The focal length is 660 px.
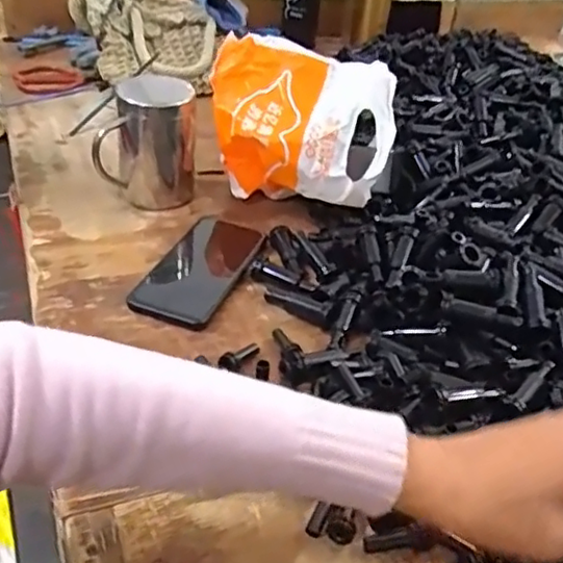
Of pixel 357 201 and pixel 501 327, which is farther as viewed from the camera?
pixel 357 201

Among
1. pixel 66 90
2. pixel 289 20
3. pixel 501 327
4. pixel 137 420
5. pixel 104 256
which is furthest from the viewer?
pixel 289 20

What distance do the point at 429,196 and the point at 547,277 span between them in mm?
173

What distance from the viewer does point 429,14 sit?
1.282m

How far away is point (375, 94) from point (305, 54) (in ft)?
0.295

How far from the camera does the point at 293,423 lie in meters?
0.321

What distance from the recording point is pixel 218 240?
76.9cm

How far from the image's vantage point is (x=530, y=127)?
0.816 meters

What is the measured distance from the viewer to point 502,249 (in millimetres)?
606

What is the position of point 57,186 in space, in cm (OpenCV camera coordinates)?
(-24.7, -10.5, 73.5)

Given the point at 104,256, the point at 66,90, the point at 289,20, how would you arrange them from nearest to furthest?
the point at 104,256
the point at 66,90
the point at 289,20

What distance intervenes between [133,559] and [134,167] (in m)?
0.438

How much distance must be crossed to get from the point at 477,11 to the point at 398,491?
1.215m

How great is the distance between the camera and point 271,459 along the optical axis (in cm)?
31.7

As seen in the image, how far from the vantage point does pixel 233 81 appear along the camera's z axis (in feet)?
2.190

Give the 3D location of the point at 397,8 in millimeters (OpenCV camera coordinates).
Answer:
(226, -533, 1289)

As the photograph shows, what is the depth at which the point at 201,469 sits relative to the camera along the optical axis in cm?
32.4

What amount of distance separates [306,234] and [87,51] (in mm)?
525

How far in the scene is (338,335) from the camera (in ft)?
1.842

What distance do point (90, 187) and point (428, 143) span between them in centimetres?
40.3

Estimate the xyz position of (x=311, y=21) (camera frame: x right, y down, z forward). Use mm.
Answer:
(53, -453, 1150)

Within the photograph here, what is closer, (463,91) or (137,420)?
(137,420)

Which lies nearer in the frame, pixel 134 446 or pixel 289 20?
pixel 134 446
